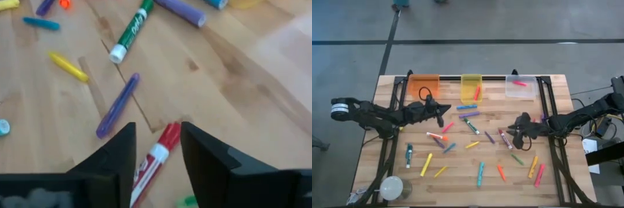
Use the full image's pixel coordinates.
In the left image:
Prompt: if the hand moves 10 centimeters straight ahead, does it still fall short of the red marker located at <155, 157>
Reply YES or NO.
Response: NO

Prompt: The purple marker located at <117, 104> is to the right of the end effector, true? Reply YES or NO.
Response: NO

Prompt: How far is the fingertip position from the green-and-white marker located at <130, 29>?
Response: roughly 7.7 inches

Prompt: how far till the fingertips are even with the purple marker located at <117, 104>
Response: Around 4.3 inches to go.

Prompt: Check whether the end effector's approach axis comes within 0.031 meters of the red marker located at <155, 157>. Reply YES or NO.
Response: NO

